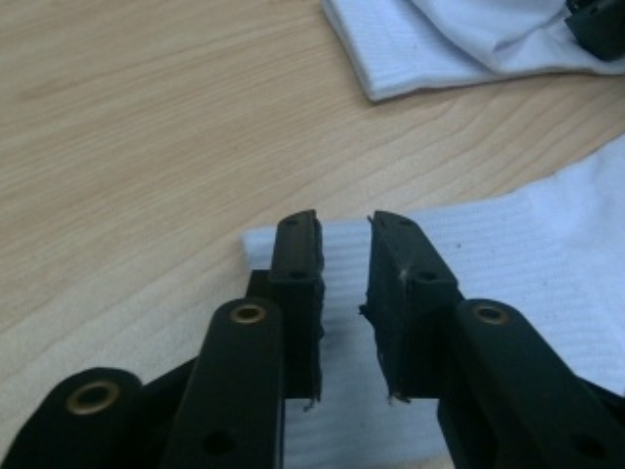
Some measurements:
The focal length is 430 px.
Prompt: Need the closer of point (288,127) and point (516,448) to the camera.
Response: Point (516,448)

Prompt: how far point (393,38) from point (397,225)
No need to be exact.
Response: ~12 cm

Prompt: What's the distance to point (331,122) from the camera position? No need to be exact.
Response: ~17 cm

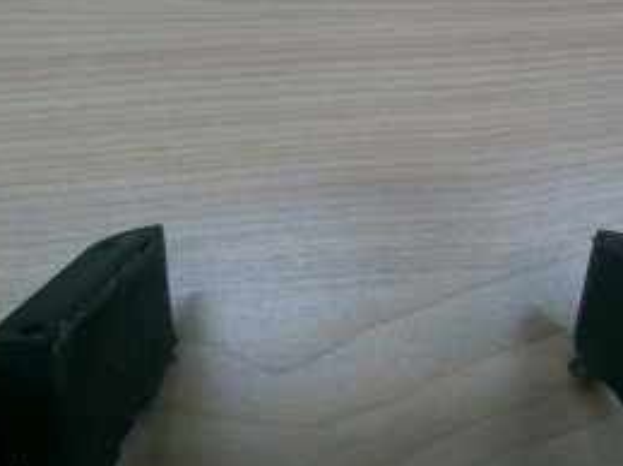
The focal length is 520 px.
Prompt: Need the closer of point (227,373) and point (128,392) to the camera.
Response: Point (128,392)

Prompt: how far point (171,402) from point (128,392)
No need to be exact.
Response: ~2 cm

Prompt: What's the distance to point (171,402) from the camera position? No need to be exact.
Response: ~10 cm

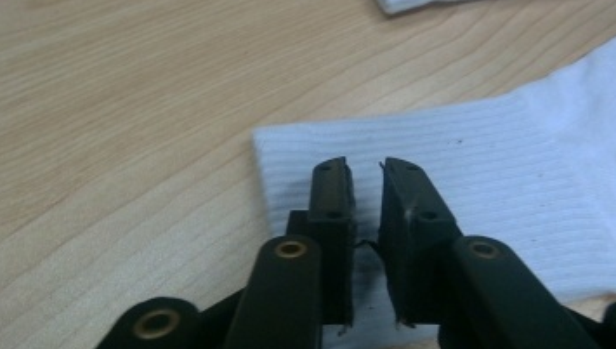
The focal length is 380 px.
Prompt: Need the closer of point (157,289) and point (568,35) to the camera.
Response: Point (157,289)

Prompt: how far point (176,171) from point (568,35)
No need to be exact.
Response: ~16 cm

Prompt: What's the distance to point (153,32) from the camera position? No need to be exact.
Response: ~15 cm

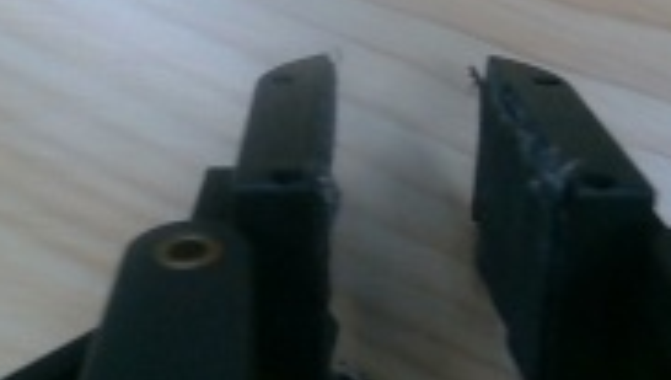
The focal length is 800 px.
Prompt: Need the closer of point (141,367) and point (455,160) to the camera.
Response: Point (141,367)

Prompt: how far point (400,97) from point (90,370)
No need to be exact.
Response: ~7 cm

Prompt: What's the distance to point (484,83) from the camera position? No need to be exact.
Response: ~9 cm

